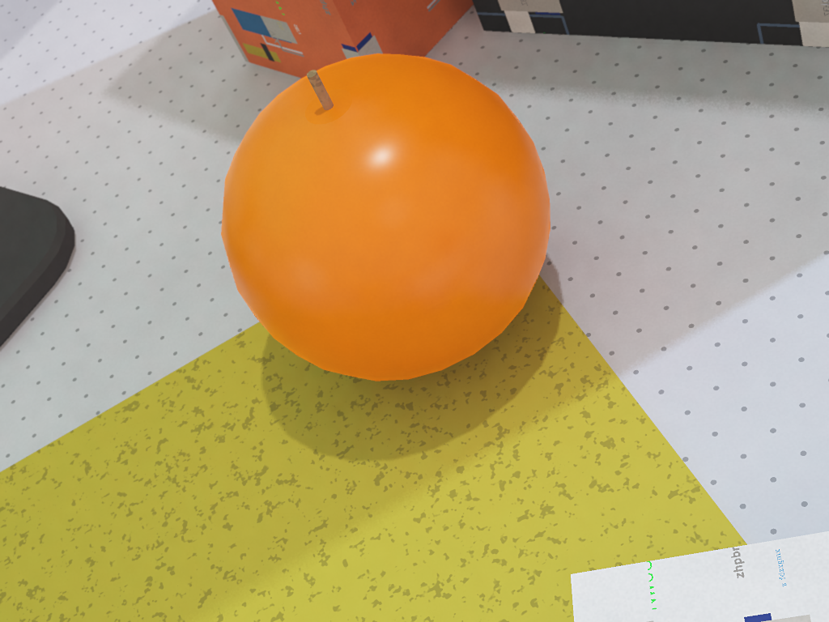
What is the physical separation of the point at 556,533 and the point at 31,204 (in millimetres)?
234

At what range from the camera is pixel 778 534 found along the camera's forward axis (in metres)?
0.29

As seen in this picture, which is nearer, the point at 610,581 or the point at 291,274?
the point at 610,581

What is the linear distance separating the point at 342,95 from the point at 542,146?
0.10m

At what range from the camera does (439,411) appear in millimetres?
339

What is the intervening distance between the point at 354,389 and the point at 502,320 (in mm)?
54

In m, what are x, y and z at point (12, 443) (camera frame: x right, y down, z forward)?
(-0.118, 0.039, 0.389)

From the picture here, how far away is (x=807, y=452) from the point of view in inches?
11.67

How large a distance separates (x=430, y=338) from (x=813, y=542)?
0.325 feet

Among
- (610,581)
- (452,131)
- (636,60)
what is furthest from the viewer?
(636,60)

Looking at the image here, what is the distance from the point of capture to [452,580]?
305 millimetres

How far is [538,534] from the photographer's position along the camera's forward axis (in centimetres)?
30.5

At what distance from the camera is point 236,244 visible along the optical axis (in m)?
0.32

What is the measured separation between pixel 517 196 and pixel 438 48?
147mm

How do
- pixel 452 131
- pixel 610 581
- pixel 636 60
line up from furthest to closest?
pixel 636 60 → pixel 452 131 → pixel 610 581

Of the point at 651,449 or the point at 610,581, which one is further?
the point at 651,449

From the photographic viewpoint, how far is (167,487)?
0.35 m

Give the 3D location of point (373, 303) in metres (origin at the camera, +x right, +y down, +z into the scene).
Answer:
(-0.009, -0.002, 0.301)

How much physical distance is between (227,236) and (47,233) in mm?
134

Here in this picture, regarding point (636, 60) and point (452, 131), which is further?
point (636, 60)

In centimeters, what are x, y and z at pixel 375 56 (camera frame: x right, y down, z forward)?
(-1.0, -6.3, 32.6)

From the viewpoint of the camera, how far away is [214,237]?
0.42 meters

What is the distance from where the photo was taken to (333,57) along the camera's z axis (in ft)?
1.41
